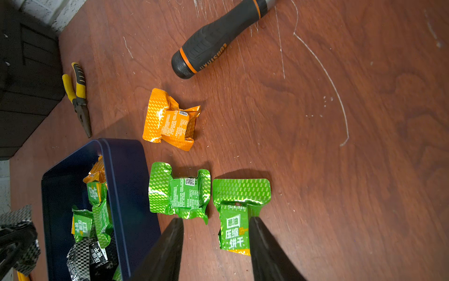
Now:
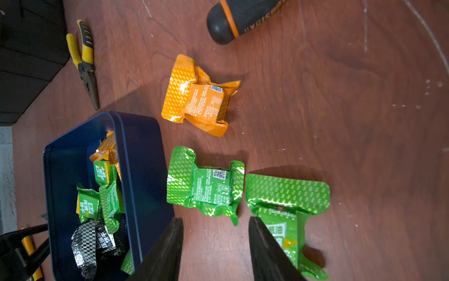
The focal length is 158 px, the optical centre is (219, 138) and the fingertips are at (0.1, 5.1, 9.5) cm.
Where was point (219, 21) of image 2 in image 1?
[179, 63]
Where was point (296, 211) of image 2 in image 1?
[247, 204]
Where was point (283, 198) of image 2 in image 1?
[238, 195]
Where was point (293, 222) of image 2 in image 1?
[244, 213]
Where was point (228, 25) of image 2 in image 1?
[186, 66]
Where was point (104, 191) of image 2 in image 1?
[96, 209]
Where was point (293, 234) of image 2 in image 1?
[245, 222]
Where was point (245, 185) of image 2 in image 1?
[212, 189]
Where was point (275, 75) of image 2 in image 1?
[227, 99]
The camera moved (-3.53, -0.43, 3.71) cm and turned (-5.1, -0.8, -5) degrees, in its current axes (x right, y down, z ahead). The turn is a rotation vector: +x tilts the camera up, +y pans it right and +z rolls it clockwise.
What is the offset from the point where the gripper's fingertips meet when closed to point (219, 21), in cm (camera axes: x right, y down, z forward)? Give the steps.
Same point in image 1: (179, 63)
Lens distortion: small
Without the rotation = (179, 63) rotated by (5.1, 0.8, 5) degrees = (187, 42)
Parallax in x = 187 - 219 = -32 px
Pixels from centre = 187 - 219 = -32 px
Depth = (focal length × move right - pixels from centre × move ahead) / parallax = (158 × (-3.53) - (-32) × 3.71) / (-32) = (-557.74 - (-118.72)) / (-32) = -439.02 / (-32) = 13.7 cm
Right of the camera ≈ 0.0 cm
Down from the camera ≈ -9.5 cm
Offset = (right, down, depth) - fingertips = (0.0, -9.5, 13.7) - (0.1, 5.1, 9.5) = (-0.1, -14.6, 4.2) cm
Between the fingers? no
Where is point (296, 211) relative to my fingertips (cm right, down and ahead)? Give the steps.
Same point in image 1: (247, 204)
Lens distortion: small
Without the rotation = (247, 204) rotated by (5.1, 0.8, 5) degrees = (243, 190)
Parallax in x = 243 - 296 = -53 px
Pixels from centre = 243 - 219 = 24 px
Depth = (focal length × move right - pixels from centre × move ahead) / parallax = (158 × (-3.53) - 24 × 3.71) / (-53) = (-557.74 - 89.04) / (-53) = -646.78 / (-53) = 12.2 cm
Right of the camera ≈ 6.0 cm
Down from the camera ≈ 5.2 cm
Offset = (right, down, depth) - fingertips = (6.0, 5.2, 12.2) - (0.1, 5.1, 9.5) = (5.9, 0.1, 2.7) cm
Between the fingers? no
